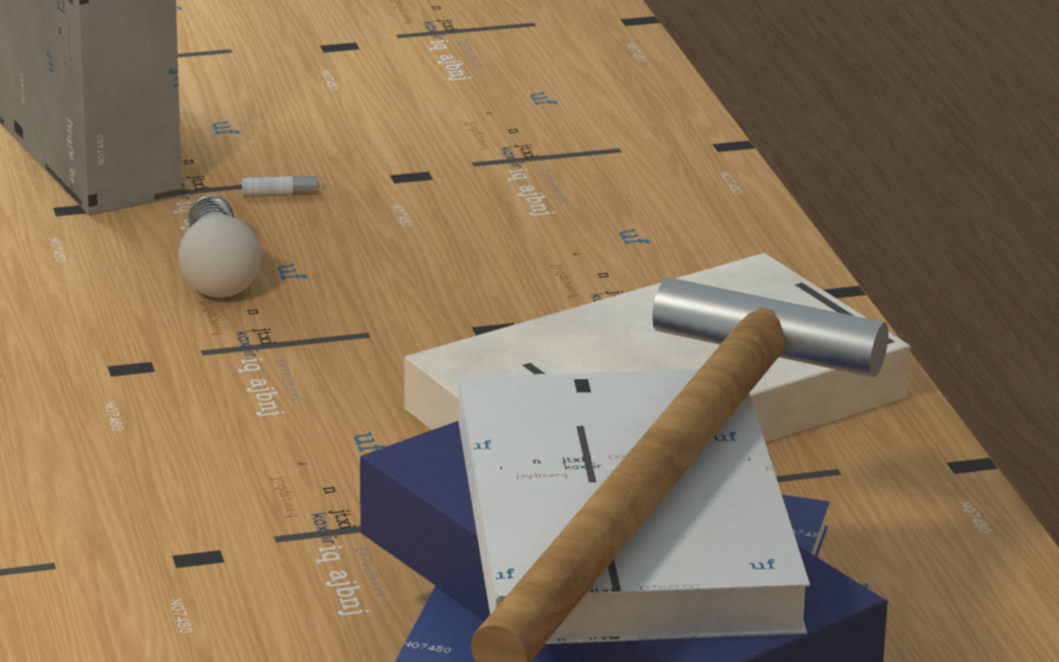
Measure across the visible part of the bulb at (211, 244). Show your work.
Physical span ≈ 4.4 cm
Edge pixels: (183, 237), (259, 257)
Span in pixels = √((259 - 183)² + (257 - 237)²) = 79 px
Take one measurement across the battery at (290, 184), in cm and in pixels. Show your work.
Physical span ≈ 4.5 cm
Edge pixels: (242, 186), (318, 184)
Span in pixels = √((318 - 242)² + (186 - 184)²) = 76 px
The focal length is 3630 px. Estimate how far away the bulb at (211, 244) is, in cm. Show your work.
Depth = focal length × physical span / span in pixels = 3630 × 4.4 / 79 = 202.2 cm
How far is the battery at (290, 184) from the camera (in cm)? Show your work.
Depth = focal length × physical span / span in pixels = 3630 × 4.5 / 76 = 214.9 cm
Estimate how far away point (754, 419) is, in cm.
167.9
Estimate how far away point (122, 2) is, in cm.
206.1
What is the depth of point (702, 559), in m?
1.567
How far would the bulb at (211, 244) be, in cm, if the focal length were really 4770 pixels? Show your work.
Depth = focal length × physical span / span in pixels = 4770 × 4.4 / 79 = 265.7 cm
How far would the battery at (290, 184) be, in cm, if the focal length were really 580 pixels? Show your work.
Depth = focal length × physical span / span in pixels = 580 × 4.5 / 76 = 34.3 cm
